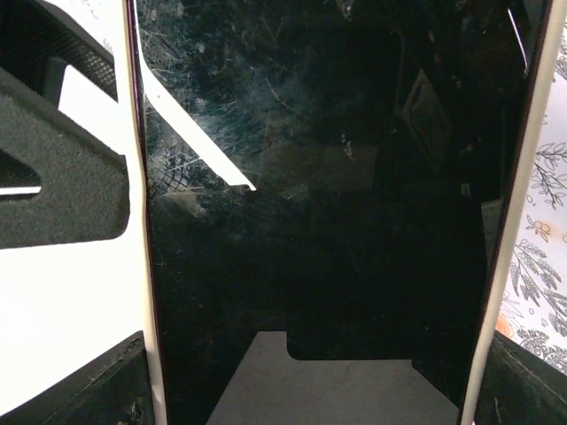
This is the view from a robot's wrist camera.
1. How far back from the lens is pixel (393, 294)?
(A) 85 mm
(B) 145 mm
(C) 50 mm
A
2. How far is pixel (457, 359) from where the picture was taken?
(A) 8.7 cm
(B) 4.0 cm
A
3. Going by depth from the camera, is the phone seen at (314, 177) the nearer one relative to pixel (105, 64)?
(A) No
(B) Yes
B
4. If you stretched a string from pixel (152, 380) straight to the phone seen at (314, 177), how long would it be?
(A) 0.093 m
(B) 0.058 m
B
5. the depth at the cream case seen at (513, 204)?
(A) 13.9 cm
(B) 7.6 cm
B
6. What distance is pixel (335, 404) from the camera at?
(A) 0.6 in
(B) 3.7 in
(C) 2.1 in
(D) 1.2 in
B
